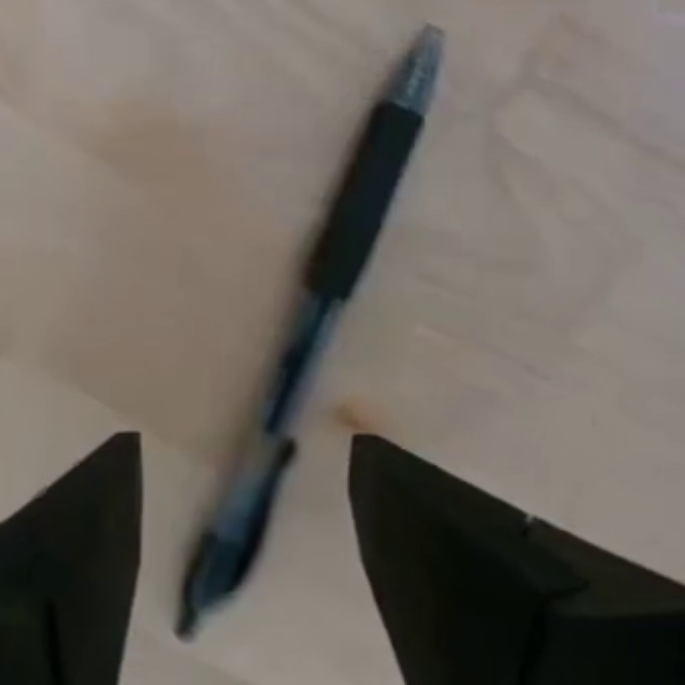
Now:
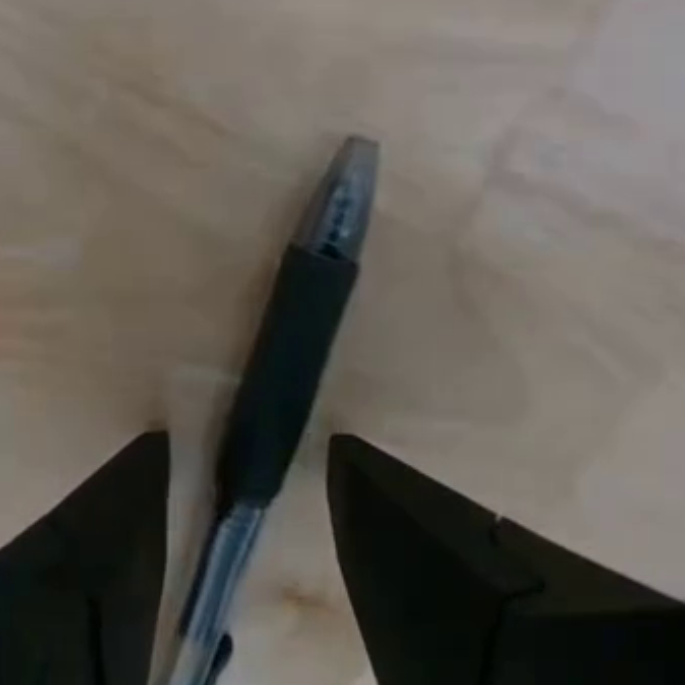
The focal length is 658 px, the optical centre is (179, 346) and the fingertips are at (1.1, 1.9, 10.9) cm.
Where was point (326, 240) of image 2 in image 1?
[404, 101]
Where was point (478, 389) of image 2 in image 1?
[502, 242]
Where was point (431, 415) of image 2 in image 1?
[465, 260]
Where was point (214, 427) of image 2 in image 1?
[303, 244]
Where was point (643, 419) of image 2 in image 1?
[629, 287]
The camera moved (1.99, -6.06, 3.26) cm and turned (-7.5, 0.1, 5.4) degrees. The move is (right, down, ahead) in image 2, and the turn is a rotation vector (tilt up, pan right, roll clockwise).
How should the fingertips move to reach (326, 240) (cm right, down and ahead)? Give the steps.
Match in image 1: (404, 101)
Lens distortion: small
Corrected for the turn = (404, 101) rotated by (7.5, -0.1, -5.4) degrees = (387, -24)
Disparity in y = -24 - 240 = -264 px
Pixels from centre = -24 - 346 = -370 px
Depth = (focal length * move down - pixels from centre * move ahead) / disparity = (658 * (-6.06) - (-370) * 3.26) / (-264) = (-3987.48 - (-1206.2)) / (-264) = -2781.28 / (-264) = 10.5 cm
Right of the camera = (x - centre x) * depth / focal length = (326 - 179) * 10.5 / 658 = 2.3 cm
Down from the camera = (y - centre y) * depth / focal length = (240 - 346) * 10.5 / 658 = -1.7 cm
From the fingertips = (right, down, depth) - fingertips = (2.3, -1.7, 10.5) - (1.1, 1.9, 10.9) = (1.2, -3.6, -0.4) cm
Between the fingers? no
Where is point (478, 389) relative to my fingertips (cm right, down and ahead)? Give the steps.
Match in image 1: (502, 242)
Lens distortion: small
Corrected for the turn = (502, 242) rotated by (7.5, -0.1, -5.4) degrees = (496, 120)
Disparity in y = 120 - 389 = -269 px
Pixels from centre = 120 - 346 = -226 px
Depth = (focal length * move down - pixels from centre * move ahead) / disparity = (658 * (-6.06) - (-226) * 3.26) / (-269) = (-3987.48 - (-736.76)) / (-269) = -3250.72 / (-269) = 12.1 cm
Right of the camera = (x - centre x) * depth / focal length = (478 - 179) * 12.1 / 658 = 5.5 cm
Down from the camera = (y - centre y) * depth / focal length = (389 - 346) * 12.1 / 658 = 0.8 cm
From the fingertips = (right, down, depth) - fingertips = (5.5, 0.8, 12.1) - (1.1, 1.9, 10.9) = (4.4, -1.1, 1.2) cm
Between the fingers? maybe
